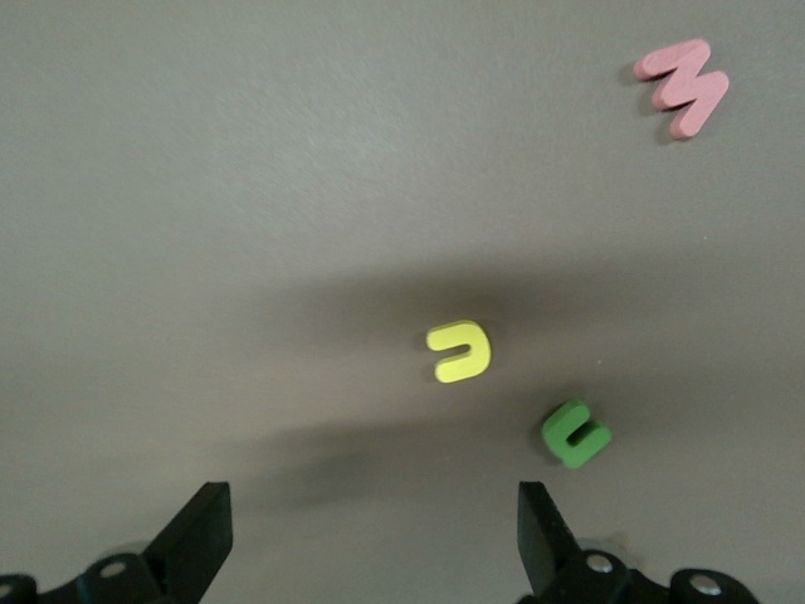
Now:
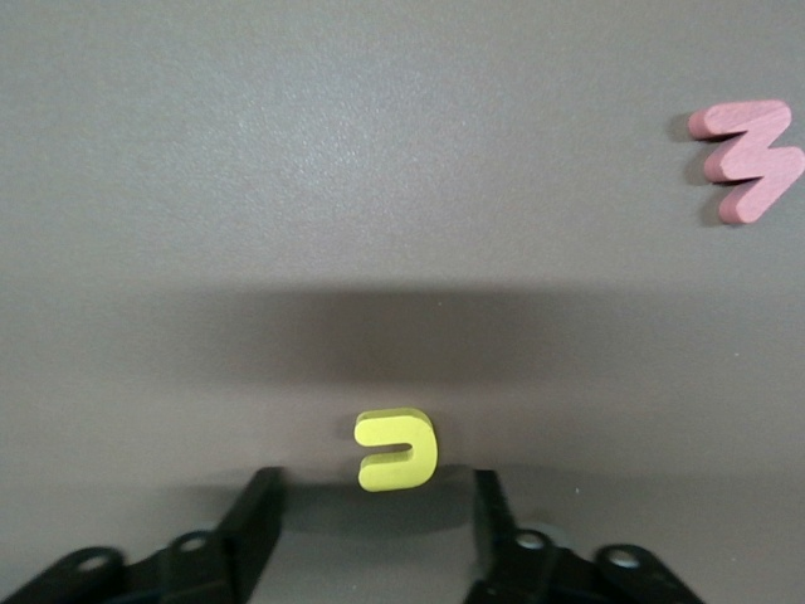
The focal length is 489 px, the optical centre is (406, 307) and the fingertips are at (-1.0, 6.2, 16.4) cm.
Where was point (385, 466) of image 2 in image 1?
[453, 364]
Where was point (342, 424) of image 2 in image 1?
[417, 340]
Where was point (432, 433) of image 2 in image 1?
[483, 334]
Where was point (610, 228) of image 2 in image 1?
[588, 161]
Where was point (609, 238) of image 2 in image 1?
[589, 168]
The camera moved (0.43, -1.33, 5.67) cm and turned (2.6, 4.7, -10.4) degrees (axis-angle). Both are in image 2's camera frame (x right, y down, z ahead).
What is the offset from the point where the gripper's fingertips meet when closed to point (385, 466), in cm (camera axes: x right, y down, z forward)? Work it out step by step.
Same point in image 1: (453, 364)
Lens distortion: small
Without the rotation = (453, 364) rotated by (-2.6, -4.7, 10.4) degrees = (400, 390)
Parallax in y = 390 - 466 = -76 px
Pixels from centre = 390 - 307 = 83 px
Depth = (focal length * move down - pixels from centre * move ahead) / parallax = (489 * (-1.33) - 83 * 5.67) / (-76) = (-650.37 - 470.61) / (-76) = -1120.98 / (-76) = 14.7 cm
Right of the camera = (x - centre x) * depth / focal length = (385 - 406) * 14.7 / 489 = -0.6 cm
Down from the camera = (y - centre y) * depth / focal length = (466 - 307) * 14.7 / 489 = 4.8 cm
Offset = (right, down, depth) - fingertips = (-0.6, 4.8, 14.7) - (-1.0, 6.2, 16.4) = (0.4, -1.4, -1.7) cm
Would closing now pinch that exact spot? maybe
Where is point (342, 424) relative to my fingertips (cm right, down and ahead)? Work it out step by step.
Same point in image 1: (417, 340)
Lens distortion: small
Without the rotation = (417, 340) rotated by (-2.6, -4.7, 10.4) degrees = (369, 360)
Parallax in y = 360 - 424 = -64 px
Pixels from centre = 360 - 307 = 53 px
Depth = (focal length * move down - pixels from centre * move ahead) / parallax = (489 * (-1.33) - 53 * 5.67) / (-64) = (-650.37 - 300.51) / (-64) = -950.88 / (-64) = 14.9 cm
Right of the camera = (x - centre x) * depth / focal length = (342 - 406) * 14.9 / 489 = -2.0 cm
Down from the camera = (y - centre y) * depth / focal length = (424 - 307) * 14.9 / 489 = 3.6 cm
Offset = (right, down, depth) - fingertips = (-2.0, 3.6, 14.9) - (-1.0, 6.2, 16.4) = (-1.0, -2.6, -1.5) cm
Would closing now pinch that exact spot? no
